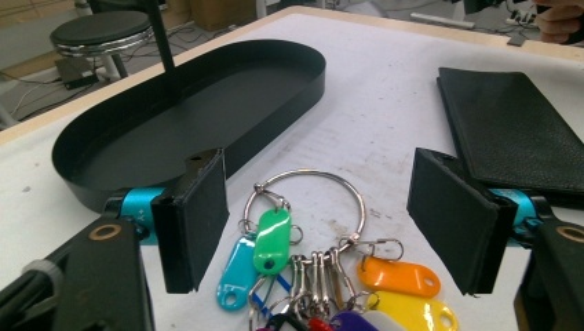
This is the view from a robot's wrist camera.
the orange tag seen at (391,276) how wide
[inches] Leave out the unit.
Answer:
0.7
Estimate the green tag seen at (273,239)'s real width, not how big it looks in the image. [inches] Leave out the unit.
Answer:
0.8
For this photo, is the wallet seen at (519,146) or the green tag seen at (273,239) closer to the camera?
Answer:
green tag
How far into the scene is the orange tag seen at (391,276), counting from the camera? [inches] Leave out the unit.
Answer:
6.8
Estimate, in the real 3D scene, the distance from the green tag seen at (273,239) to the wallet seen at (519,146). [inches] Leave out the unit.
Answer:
8.3
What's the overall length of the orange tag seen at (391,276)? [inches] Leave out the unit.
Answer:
1.9
